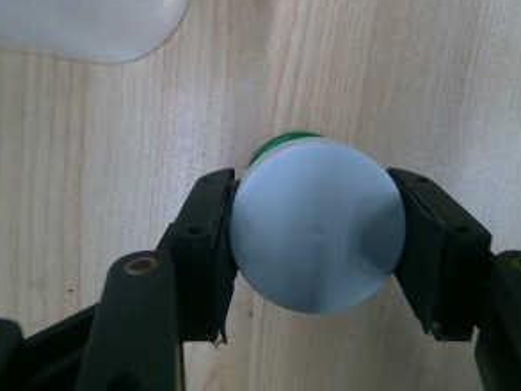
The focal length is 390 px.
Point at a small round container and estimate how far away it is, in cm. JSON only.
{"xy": [319, 235], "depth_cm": 8.5}
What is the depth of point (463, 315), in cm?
7.5
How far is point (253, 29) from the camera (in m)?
0.130
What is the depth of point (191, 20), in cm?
13.0
